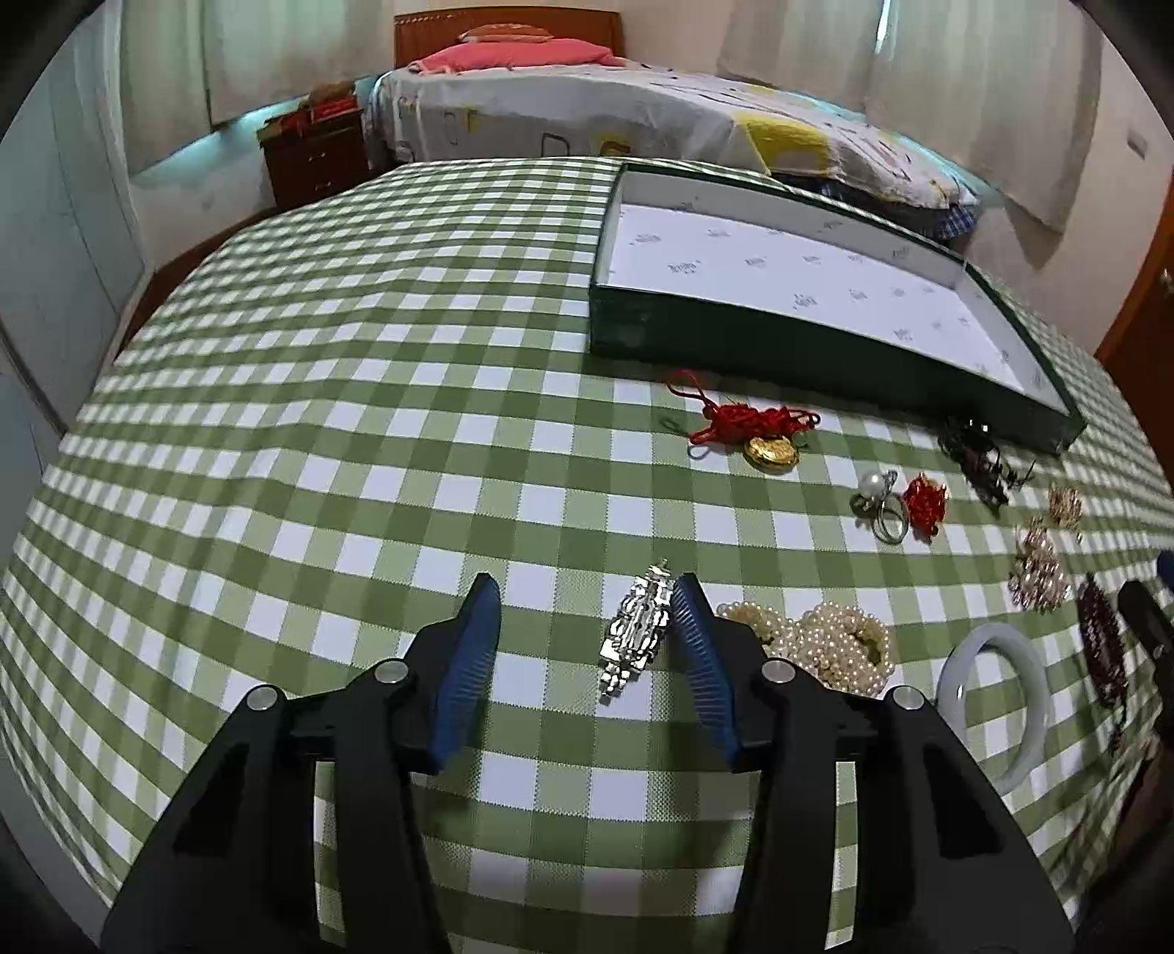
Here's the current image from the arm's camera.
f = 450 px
A lid slides in horizontally and hides the dark tassel only after hiding the gold pendant. From which side of the image does it enter: left or right? left
Which direction, right or left in the image, do you nudge the gold pendant to move it farther from the dark tassel? left
If you stood in front of the camera looking at it, would the flat green box at [808, 360] be on your right? no
A person stands in front of the camera, facing it. Which of their hands, left or right, is farther from the flat green box at [808, 360]? right
Trimming the image from the bottom edge upward, which of the gold pendant or the silver link clasp stays visible longer? the gold pendant
